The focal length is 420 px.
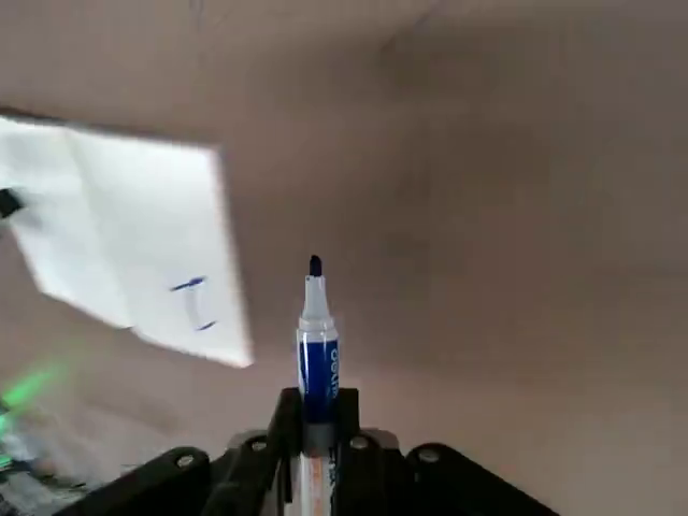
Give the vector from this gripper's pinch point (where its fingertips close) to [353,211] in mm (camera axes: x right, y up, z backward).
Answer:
(13, 85, -109)

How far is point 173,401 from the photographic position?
501 millimetres

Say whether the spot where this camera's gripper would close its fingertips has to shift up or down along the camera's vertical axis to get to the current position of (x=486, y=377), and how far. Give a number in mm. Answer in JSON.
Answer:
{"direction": "down", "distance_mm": 28}

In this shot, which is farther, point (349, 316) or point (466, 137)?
point (349, 316)

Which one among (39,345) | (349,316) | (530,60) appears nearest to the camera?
(530,60)

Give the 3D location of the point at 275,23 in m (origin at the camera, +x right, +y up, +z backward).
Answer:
(-0.038, 0.128, -0.224)

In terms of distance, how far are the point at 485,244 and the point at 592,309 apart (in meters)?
0.070

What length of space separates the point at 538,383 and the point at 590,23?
20.9 cm

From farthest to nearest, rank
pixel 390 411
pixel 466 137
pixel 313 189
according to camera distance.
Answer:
pixel 390 411 > pixel 313 189 > pixel 466 137

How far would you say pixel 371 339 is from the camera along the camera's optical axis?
0.315 m

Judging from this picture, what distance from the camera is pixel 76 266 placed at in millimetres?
410

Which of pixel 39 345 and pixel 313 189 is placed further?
pixel 39 345

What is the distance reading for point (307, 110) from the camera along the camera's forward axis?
243 mm

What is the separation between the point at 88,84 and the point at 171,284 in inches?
6.50

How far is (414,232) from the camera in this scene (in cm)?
25.5

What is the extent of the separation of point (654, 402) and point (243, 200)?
29.2cm

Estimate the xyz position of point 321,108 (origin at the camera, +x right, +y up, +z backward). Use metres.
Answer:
(-0.013, 0.087, -0.238)

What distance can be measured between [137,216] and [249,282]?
0.345 ft

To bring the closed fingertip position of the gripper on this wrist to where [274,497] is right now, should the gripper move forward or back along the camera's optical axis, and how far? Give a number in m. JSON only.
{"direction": "back", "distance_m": 0.051}

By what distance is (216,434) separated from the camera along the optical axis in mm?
501

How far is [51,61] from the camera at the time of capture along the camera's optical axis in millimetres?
303

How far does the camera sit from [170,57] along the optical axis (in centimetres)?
26.1

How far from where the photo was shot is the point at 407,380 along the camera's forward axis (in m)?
0.322

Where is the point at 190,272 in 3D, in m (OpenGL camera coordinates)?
(-0.129, -0.011, -0.345)

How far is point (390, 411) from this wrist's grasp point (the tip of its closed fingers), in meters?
0.212

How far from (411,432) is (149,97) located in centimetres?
32.8

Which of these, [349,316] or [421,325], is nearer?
[421,325]
